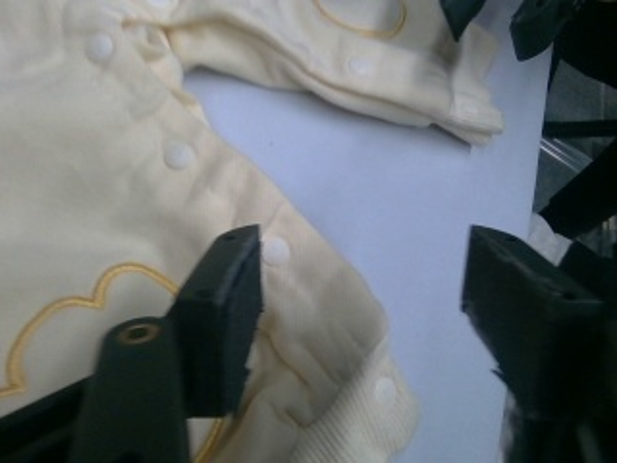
distance from the snap button at [276, 251] to pixel [4, 381] is roughly 7.5 cm
The direct distance between pixel [569, 408] and pixel [436, 234] works out to 12.2 cm.
The estimated depth of pixel [292, 371] from the camera is 12.0 cm.
Pixel [436, 234] has a depth from the camera of 18.9 cm.
Pixel [484, 311] has a depth from the camera of 9.3 cm.
